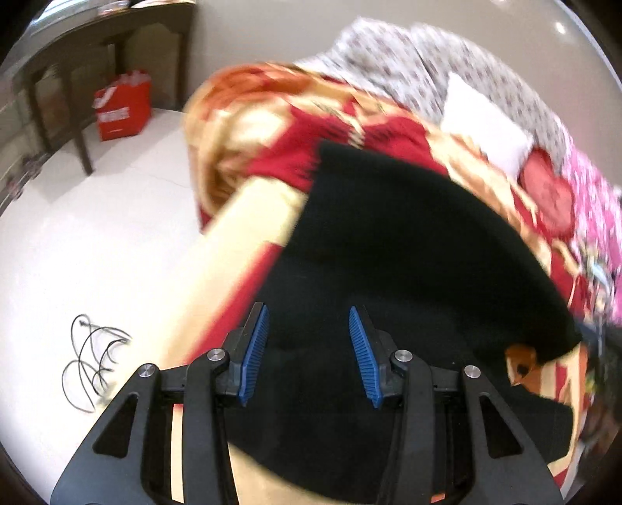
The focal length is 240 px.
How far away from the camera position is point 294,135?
0.257 m

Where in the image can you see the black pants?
(397, 249)

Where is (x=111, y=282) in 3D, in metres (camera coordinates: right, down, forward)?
(-0.655, 0.093, 0.596)

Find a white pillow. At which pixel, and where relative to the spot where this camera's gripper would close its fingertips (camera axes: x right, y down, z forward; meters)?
(482, 124), offset (0.560, -0.450, 0.402)

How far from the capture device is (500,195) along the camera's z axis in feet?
1.091

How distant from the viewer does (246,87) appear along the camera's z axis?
0.332 meters

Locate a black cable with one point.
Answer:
(93, 361)

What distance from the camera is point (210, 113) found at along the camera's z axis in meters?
0.313

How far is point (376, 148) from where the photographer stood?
254mm

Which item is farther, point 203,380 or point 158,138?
point 158,138

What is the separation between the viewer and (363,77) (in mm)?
656

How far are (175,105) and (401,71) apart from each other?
136.2 centimetres

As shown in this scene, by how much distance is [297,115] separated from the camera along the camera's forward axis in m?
0.259

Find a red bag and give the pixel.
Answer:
[123,105]

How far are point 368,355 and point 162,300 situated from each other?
153 mm

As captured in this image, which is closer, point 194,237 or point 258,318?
point 258,318

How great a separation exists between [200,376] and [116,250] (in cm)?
87.9

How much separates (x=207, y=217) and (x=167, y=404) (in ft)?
1.360

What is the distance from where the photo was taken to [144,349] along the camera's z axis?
5.17 inches

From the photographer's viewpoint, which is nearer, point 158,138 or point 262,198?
point 262,198

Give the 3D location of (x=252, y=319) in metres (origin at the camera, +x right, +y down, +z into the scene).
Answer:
(-0.025, 0.030, 0.105)
